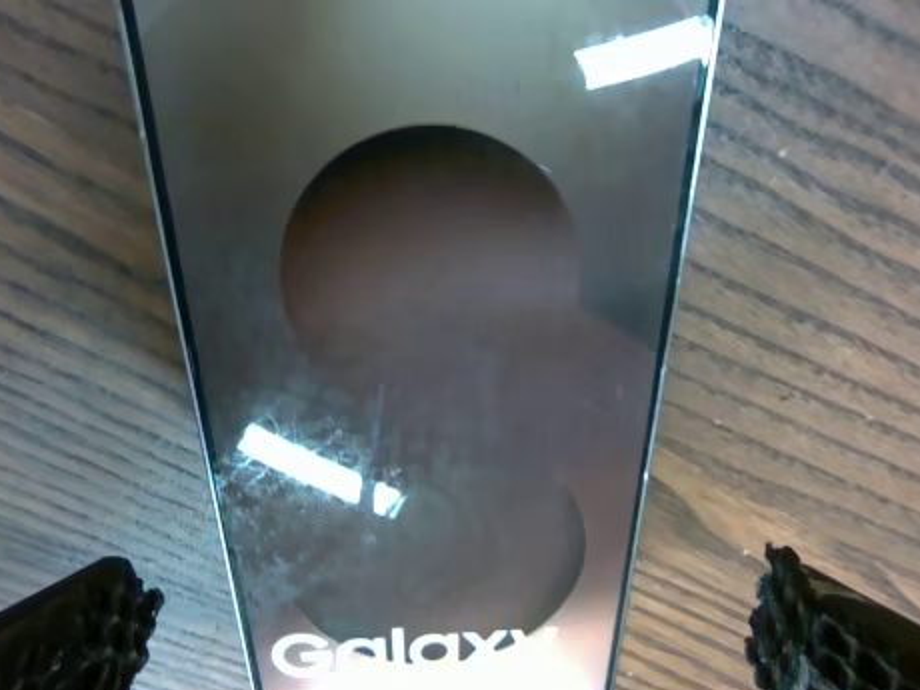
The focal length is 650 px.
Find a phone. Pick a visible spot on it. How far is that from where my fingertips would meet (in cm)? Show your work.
Where the fingertips would meet: at (451, 591), depth ≈ 9.5 cm
Phone: at (423, 157), depth ≈ 9.4 cm
Forward = object depth − fingertip depth = 9.4 − 9.5 = -0.1 cm
Right of the fingertips ≈ -0.4 cm
Down from the fingertips ≈ -6.3 cm
Distance = √(forward² + right² + down²) = √((-0.1)² + (-0.4)² + (-6.3)²) = 6.3 cm
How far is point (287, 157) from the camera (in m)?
0.092
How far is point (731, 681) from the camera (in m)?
0.163
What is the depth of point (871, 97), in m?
0.105
